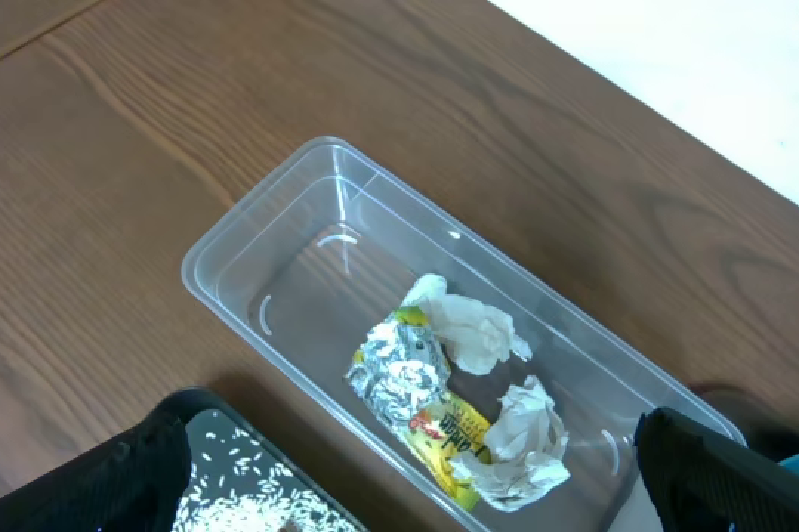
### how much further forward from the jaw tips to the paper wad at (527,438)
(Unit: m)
0.165 metres.

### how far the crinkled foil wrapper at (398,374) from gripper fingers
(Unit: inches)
8.8 inches.

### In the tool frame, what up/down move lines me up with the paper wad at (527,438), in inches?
6.7 inches down.

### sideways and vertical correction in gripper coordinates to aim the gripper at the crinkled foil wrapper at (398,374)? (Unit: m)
0.007 metres to the left, 0.130 metres down.

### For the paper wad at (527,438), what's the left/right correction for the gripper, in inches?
3.1 inches to the right.

